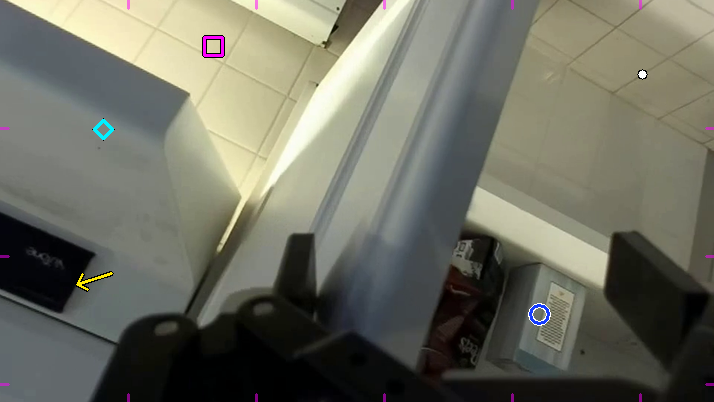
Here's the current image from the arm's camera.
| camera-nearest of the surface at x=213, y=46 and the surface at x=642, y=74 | The surface at x=213, y=46 |
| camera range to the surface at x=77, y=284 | 42 cm |
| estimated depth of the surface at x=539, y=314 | 69 cm |
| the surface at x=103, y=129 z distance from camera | 32 cm |
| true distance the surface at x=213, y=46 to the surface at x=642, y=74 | 77 cm |
